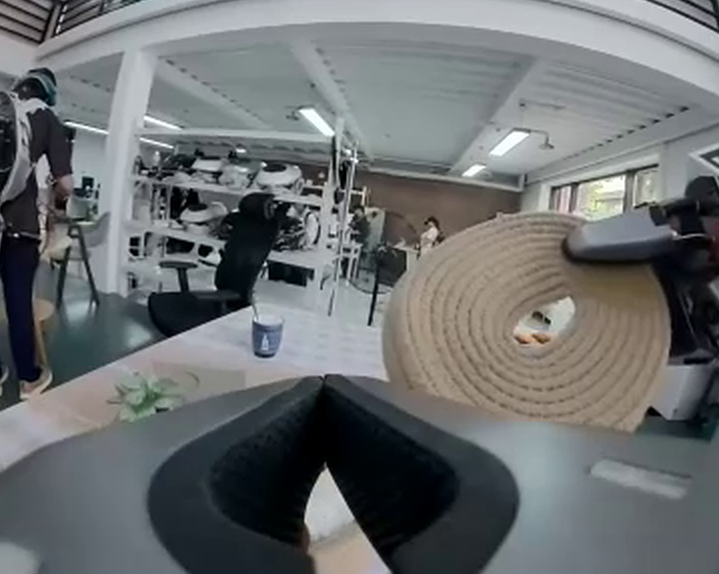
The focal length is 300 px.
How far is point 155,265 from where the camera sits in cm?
242.7

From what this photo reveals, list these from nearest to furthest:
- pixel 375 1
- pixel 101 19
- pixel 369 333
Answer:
1. pixel 369 333
2. pixel 375 1
3. pixel 101 19

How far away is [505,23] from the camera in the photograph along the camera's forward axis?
1335mm

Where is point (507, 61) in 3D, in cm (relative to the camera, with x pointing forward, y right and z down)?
(204.7, 134.5, -187.7)

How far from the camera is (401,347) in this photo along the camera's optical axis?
0.175m

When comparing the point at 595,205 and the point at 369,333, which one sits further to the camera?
the point at 595,205

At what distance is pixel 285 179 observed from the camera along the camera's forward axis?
2017 mm

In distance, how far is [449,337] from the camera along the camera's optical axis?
0.180 meters

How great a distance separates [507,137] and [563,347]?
3.884 m

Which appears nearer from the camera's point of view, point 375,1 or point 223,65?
point 375,1

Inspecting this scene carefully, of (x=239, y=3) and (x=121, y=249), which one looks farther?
(x=121, y=249)

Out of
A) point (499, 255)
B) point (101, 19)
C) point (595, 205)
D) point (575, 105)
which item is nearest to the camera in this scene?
point (499, 255)

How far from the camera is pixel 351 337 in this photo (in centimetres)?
95.7

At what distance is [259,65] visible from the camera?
2.646 m

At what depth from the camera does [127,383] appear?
328 mm

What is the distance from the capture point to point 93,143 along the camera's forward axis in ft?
15.031

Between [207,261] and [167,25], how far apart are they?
228.8 centimetres

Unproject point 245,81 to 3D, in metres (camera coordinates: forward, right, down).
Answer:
(3.061, -1.413, -2.569)

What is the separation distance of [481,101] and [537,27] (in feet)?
5.753

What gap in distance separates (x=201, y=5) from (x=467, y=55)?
7.535 ft

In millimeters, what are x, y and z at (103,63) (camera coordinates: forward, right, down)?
(1926, -2656, -2237)

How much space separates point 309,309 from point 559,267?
1.926 meters

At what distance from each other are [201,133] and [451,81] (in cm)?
249.2
